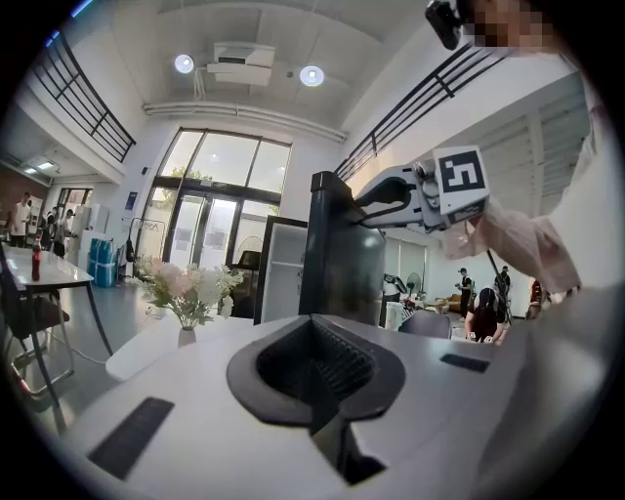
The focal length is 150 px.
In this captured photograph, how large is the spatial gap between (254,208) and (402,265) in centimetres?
491.0

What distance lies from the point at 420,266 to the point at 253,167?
651.8 cm

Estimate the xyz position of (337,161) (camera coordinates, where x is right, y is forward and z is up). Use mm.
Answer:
(801, 4028, 2467)

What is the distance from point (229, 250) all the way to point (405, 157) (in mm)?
3728

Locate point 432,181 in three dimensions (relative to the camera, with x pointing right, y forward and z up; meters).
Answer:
(0.165, 0.157, 0.086)

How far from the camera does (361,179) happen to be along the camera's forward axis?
234.0 cm

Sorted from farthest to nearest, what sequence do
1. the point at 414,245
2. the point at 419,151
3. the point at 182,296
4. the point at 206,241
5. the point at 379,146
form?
the point at 414,245
the point at 206,241
the point at 379,146
the point at 419,151
the point at 182,296

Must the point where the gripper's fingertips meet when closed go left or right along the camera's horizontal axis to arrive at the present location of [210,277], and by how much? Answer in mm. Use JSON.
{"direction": "left", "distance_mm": 266}

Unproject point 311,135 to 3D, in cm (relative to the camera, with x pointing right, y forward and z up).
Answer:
(1.5, 377.8, 322.5)

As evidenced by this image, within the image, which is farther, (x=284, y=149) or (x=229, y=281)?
(x=284, y=149)

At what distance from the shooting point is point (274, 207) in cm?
365.9

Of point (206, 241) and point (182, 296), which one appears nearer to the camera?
point (182, 296)

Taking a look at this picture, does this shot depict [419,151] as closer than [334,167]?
Yes

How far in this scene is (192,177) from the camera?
3012 millimetres

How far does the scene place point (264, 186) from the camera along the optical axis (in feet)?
11.85

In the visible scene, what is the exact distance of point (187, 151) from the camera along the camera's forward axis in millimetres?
2967

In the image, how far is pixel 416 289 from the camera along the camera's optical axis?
13.904 ft

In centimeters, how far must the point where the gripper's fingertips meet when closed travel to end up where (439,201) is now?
20.1

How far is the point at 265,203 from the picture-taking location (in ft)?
11.78

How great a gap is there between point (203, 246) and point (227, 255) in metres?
0.61

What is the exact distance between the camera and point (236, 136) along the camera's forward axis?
3484 millimetres

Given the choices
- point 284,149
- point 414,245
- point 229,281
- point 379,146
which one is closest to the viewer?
point 229,281

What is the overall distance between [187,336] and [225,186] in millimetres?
3825

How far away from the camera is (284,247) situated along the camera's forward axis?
411mm

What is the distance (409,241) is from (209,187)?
6.47 m

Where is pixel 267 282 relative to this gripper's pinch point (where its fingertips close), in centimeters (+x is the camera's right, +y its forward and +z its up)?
(-12.5, 27.2, -5.1)

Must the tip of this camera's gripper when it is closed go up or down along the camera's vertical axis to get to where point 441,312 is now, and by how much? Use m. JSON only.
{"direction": "down", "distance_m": 2.347}
